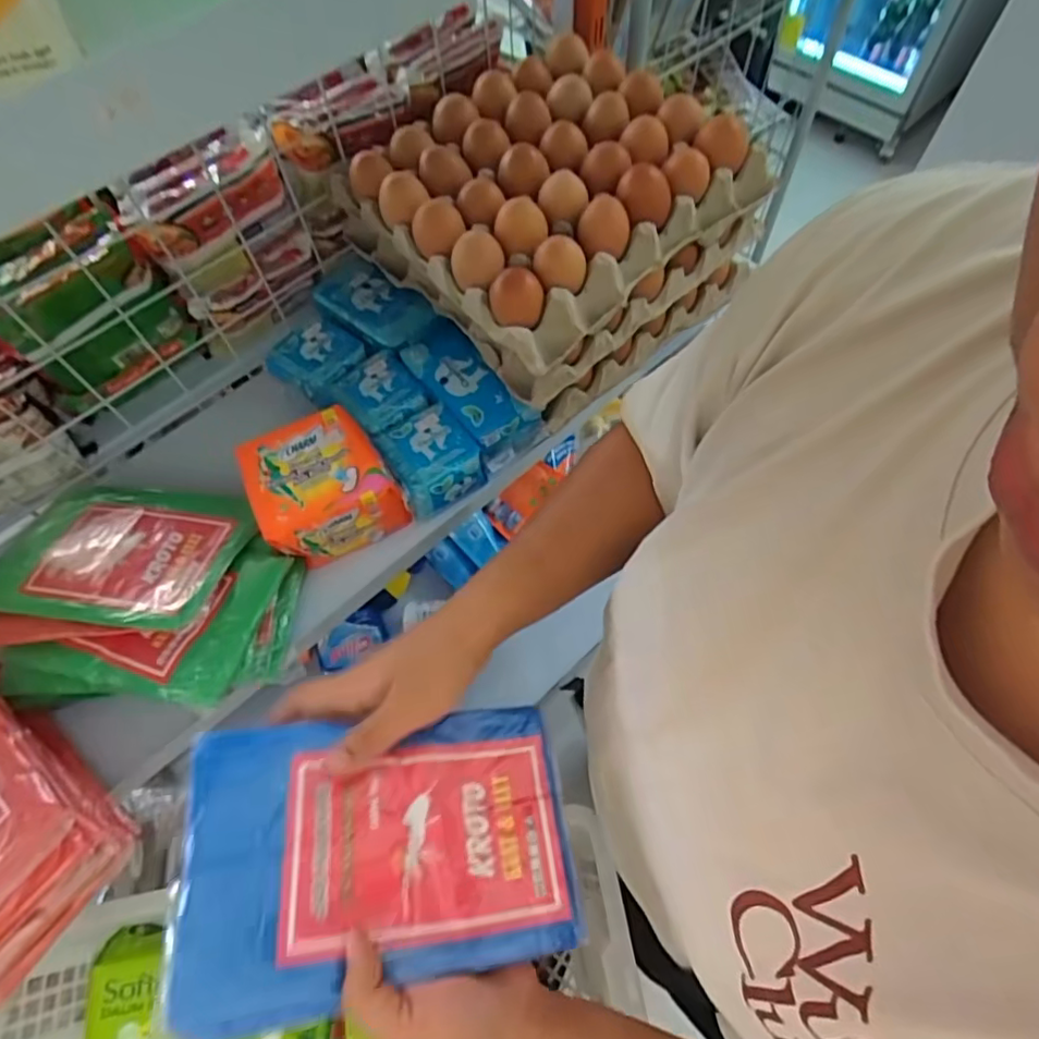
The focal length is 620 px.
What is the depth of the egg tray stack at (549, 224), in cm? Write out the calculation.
Edges: (455, 324), (736, 113)
True span ≈ 33.4 cm
Span in pixels = √((736 − 455)² + (324 − 113)²) = 351 px
Distance from the camera = focal length × true span ÷ span in pixels = 620 × 33.4 ÷ 351 = 59.0 cm
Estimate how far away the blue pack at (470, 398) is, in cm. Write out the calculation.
Edges: (422, 335), (519, 443)
True span ≈ 13.7 cm
Span in pixels = √((519 − 422)² + (443 − 335)²) = 145 px
Distance from the camera = focal length × true span ÷ span in pixels = 620 × 13.7 ÷ 145 = 58.6 cm
